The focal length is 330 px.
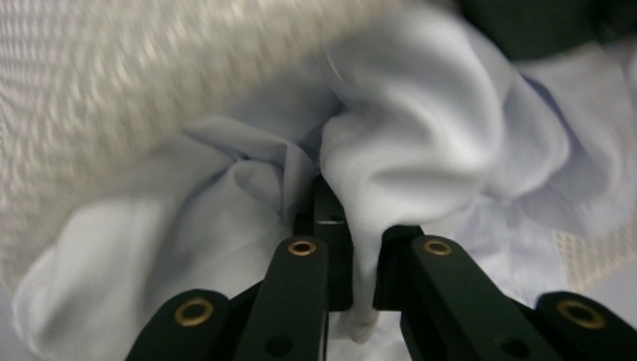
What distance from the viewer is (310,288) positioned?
5.9cm

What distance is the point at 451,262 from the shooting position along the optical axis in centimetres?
6.6

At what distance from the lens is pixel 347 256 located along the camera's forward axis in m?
0.09

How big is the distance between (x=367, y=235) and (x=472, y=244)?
0.09 m

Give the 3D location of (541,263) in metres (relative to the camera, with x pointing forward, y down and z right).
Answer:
(0.157, 0.040, 0.108)

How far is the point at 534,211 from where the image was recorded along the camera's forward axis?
16.1 centimetres

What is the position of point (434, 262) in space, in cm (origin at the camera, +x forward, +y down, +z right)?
(6.6, 1.7, 2.4)

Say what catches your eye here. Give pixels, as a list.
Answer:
- white cloth (419,136)

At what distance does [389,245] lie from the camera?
85 mm

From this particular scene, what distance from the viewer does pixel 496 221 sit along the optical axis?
161 mm

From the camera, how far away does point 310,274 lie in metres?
0.06

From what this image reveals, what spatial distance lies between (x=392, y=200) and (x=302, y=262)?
3.1 centimetres

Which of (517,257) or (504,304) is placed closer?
(504,304)

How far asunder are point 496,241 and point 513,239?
1.0cm

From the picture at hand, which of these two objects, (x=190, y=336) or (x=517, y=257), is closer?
(x=190, y=336)

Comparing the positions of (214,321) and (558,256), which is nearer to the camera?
(214,321)

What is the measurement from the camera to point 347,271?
0.300 feet

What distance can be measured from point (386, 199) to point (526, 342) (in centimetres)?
4.3
